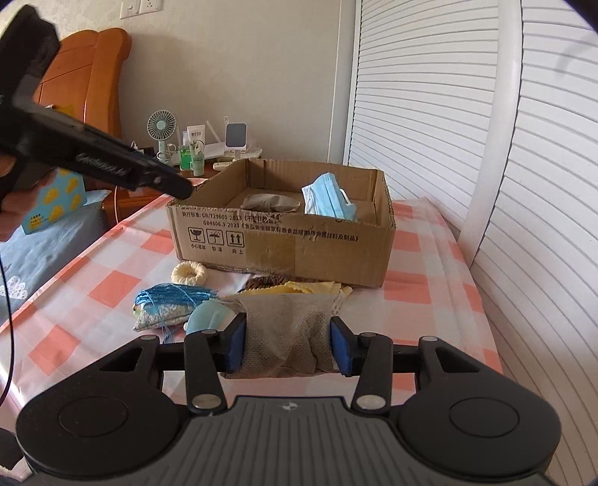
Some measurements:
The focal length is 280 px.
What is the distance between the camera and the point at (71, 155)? The depth is 10.8 centimetres.
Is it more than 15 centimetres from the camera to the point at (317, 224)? yes
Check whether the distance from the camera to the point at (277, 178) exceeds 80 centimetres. no
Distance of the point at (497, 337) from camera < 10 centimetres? no
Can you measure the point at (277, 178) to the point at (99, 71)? About 80.2 centimetres apart.
